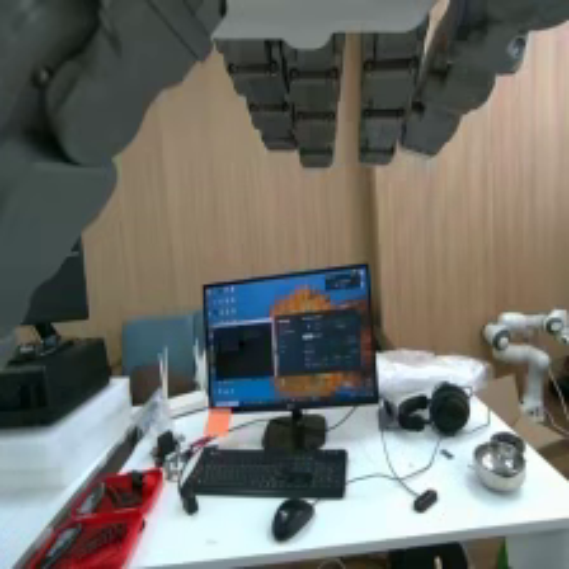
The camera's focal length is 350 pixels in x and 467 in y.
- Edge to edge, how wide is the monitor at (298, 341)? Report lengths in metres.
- I'd put it at 0.523 metres.
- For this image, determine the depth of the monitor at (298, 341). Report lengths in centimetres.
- Depth: 109.9 centimetres.
